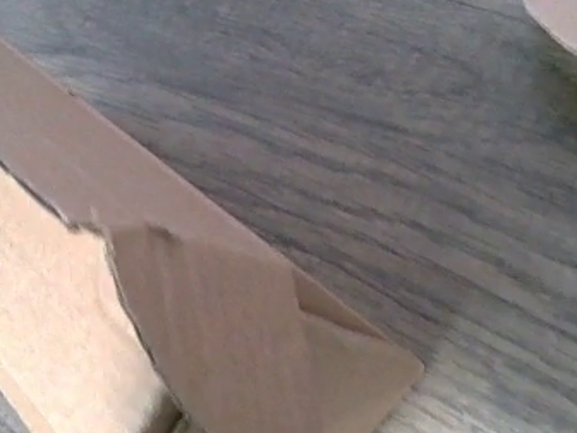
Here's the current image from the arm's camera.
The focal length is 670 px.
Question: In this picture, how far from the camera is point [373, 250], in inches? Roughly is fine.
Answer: Close to 8 inches.

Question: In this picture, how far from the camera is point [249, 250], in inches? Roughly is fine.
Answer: Close to 4 inches.

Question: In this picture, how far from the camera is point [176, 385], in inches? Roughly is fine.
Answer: Close to 3 inches.

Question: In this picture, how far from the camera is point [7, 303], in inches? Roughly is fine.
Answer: Close to 6 inches.

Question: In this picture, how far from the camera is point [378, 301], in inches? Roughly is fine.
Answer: Close to 8 inches.

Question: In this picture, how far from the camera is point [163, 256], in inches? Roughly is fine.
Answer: Close to 4 inches.

